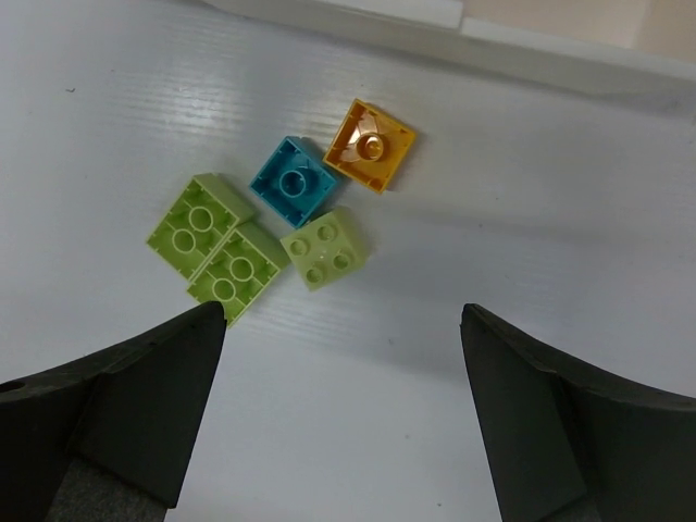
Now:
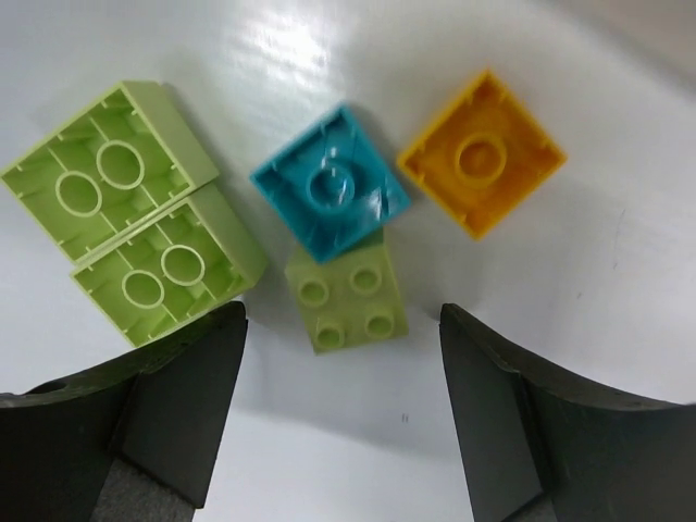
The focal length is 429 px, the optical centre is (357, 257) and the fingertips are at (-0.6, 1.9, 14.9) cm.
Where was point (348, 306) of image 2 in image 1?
[319, 252]
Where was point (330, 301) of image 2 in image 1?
[308, 252]
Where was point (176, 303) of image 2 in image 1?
[243, 294]
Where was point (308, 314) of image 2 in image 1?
[298, 263]
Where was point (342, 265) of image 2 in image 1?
[310, 227]
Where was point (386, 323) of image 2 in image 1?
[344, 258]
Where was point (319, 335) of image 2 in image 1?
[307, 276]
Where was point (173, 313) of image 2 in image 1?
[242, 301]
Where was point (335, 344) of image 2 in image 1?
[318, 281]
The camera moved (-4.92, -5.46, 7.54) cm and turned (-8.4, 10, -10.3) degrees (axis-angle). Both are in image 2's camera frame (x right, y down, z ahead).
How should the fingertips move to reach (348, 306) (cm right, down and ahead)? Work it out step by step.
Same point in image 1: (319, 252)
Lens distortion: small
Without the rotation = (319, 252) rotated by (8.4, -10, 10.3) degrees = (248, 174)
Parallax in y = 174 - 306 = -132 px
Pixels from centre = 174 - 257 = -83 px
Depth = (focal length * move down - pixels from centre * move ahead) / parallax = (429 * (-5.46) - (-83) * 7.54) / (-132) = (-2342.34 - (-625.82)) / (-132) = -1716.52 / (-132) = 13.0 cm
Right of the camera = (x - centre x) * depth / focal length = (348 - 357) * 13.0 / 429 = -0.3 cm
Down from the camera = (y - centre y) * depth / focal length = (306 - 257) * 13.0 / 429 = 1.5 cm
From the fingertips = (right, down, depth) - fingertips = (-0.3, 1.5, 13.0) - (-0.6, 1.9, 14.9) = (0.3, -0.4, -1.9) cm
Between the fingers? maybe
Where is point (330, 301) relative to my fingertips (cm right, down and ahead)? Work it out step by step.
Same point in image 1: (308, 252)
Lens distortion: small
Without the rotation = (308, 252) rotated by (8.4, -10, 10.3) degrees = (236, 171)
Parallax in y = 171 - 301 = -130 px
Pixels from centre = 171 - 257 = -86 px
Depth = (focal length * move down - pixels from centre * move ahead) / parallax = (429 * (-5.46) - (-86) * 7.54) / (-130) = (-2342.34 - (-648.44)) / (-130) = -1693.9 / (-130) = 13.0 cm
Right of the camera = (x - centre x) * depth / focal length = (330 - 357) * 13.0 / 429 = -0.8 cm
Down from the camera = (y - centre y) * depth / focal length = (301 - 257) * 13.0 / 429 = 1.3 cm
From the fingertips = (right, down, depth) - fingertips = (-0.8, 1.3, 13.0) - (-0.6, 1.9, 14.9) = (-0.2, -0.6, -1.9) cm
Between the fingers? no
